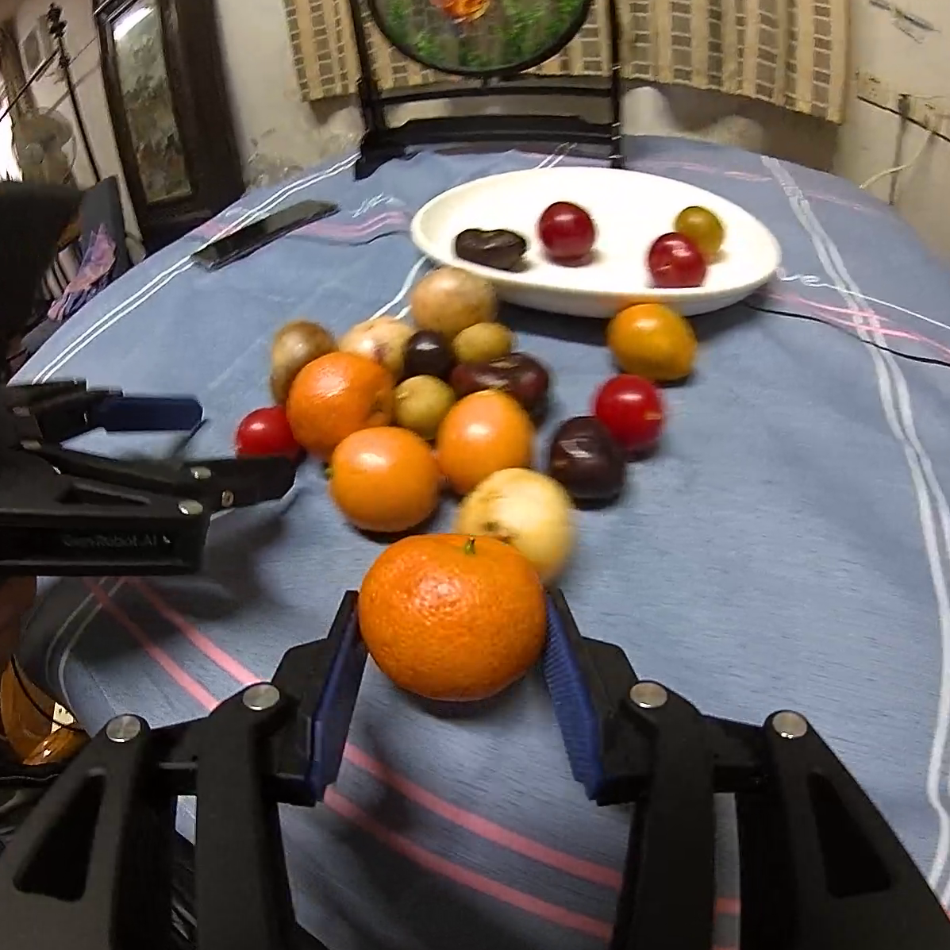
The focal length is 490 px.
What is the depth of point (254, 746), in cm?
6.1
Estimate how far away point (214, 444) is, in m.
0.22
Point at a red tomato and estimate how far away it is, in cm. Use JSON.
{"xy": [628, 404], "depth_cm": 17.4}
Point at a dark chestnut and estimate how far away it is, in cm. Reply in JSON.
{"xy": [501, 250], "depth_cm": 27.7}
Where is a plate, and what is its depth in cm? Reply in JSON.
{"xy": [632, 207], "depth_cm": 35.2}
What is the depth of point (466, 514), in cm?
14.7
